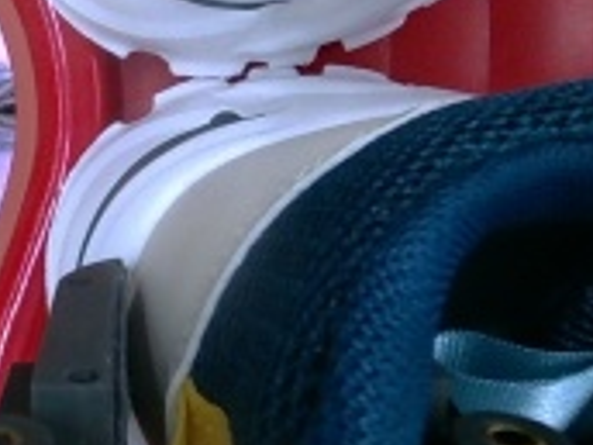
Query: What's the camera's distance to point <418, 284>?
A. 5cm B. 8cm C. 12cm D. 19cm
Result: B
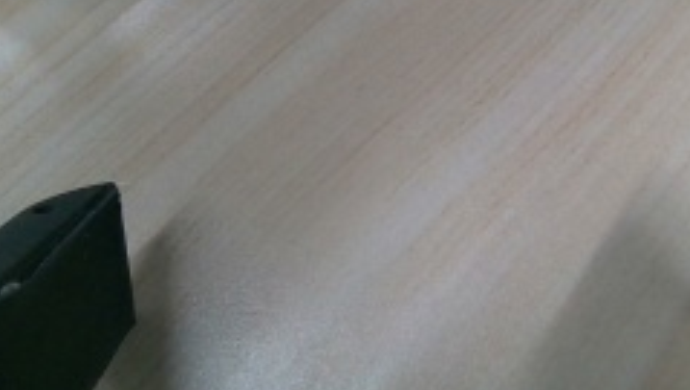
Query: What's the camera's distance to point <382, 368>?
A. 5cm B. 40cm C. 10cm D. 20cm
Result: C
